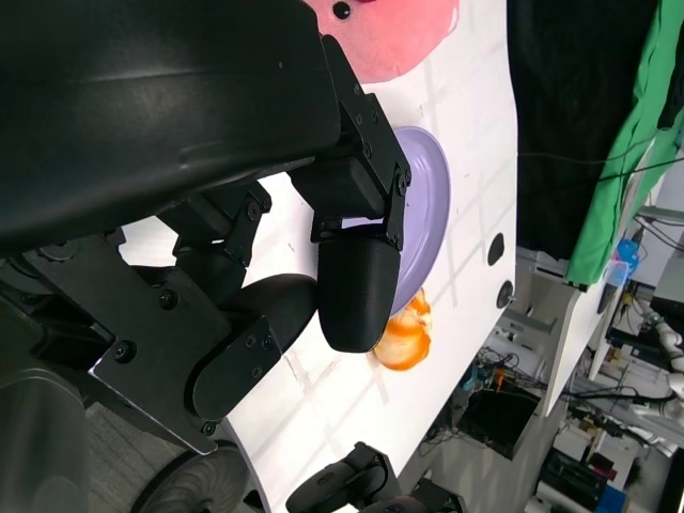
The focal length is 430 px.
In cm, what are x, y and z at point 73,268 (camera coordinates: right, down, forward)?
(-4.5, 0.2, 6.9)

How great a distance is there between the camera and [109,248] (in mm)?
75

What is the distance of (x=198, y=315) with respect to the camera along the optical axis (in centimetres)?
9.3

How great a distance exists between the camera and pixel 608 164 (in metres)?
0.842

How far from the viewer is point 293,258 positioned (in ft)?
1.166

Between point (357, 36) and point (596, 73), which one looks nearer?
point (357, 36)

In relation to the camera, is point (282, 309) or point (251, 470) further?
point (251, 470)

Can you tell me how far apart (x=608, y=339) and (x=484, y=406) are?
35.09 inches

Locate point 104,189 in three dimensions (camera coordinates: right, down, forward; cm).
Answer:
(-3.5, -1.0, 6.0)

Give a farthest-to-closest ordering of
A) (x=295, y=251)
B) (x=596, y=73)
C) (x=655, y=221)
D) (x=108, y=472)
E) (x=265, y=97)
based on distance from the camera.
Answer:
(x=655, y=221) → (x=108, y=472) → (x=596, y=73) → (x=295, y=251) → (x=265, y=97)

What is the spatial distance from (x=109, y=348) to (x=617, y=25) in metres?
0.895

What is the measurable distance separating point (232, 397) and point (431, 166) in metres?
0.390

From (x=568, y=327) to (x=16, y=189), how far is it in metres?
1.295

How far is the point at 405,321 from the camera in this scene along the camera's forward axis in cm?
48.2

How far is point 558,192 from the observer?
3.053ft

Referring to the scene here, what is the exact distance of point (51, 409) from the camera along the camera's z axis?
39.2cm

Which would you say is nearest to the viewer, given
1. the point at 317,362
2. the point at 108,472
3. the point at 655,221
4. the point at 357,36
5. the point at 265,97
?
the point at 265,97

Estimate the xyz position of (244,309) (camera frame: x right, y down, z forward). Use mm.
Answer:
(-27, 14, 112)

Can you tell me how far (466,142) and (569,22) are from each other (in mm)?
414

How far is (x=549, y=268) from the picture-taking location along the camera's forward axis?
1.059m

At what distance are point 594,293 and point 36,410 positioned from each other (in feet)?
4.460

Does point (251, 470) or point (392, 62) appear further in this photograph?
point (251, 470)

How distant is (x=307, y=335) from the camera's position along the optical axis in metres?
0.400
